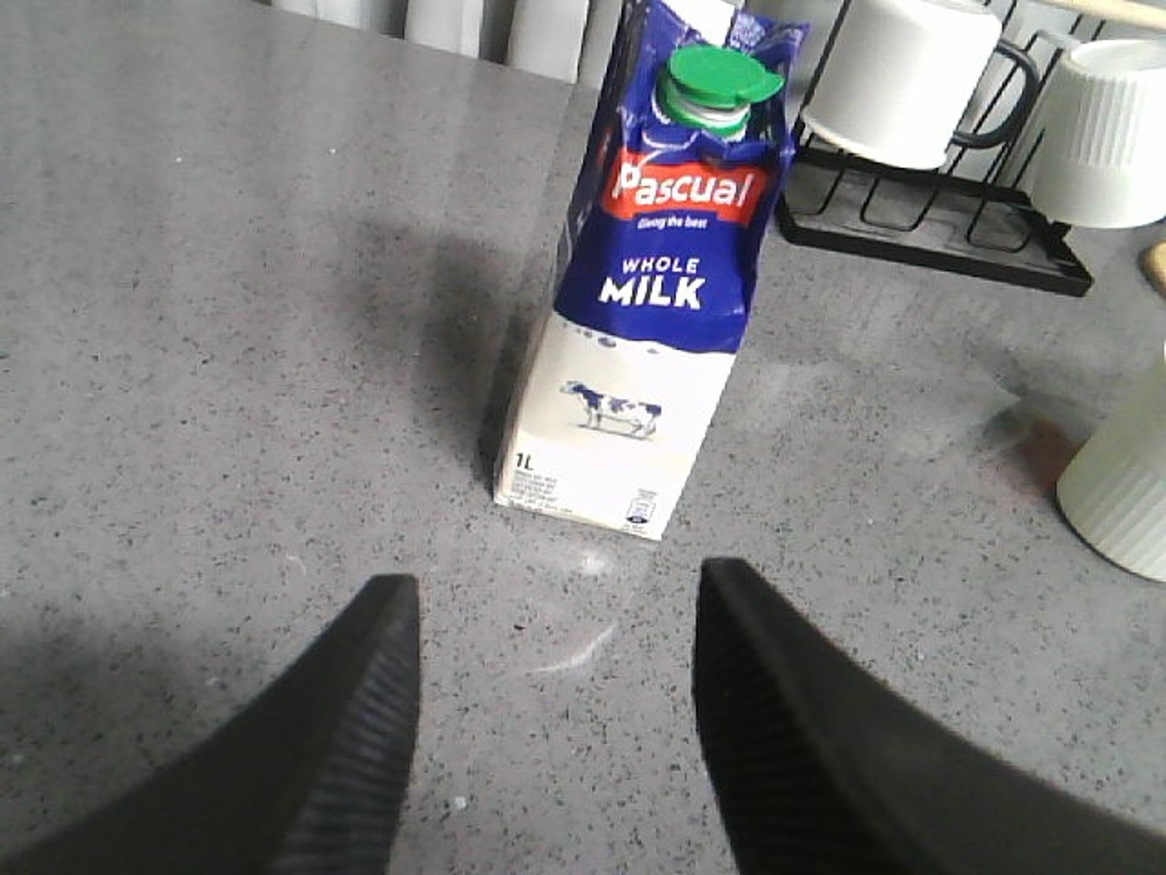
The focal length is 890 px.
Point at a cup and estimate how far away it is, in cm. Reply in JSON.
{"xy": [904, 62], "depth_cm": 52.3}
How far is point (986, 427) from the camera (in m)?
0.51
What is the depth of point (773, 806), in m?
0.09
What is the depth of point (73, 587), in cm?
31.1
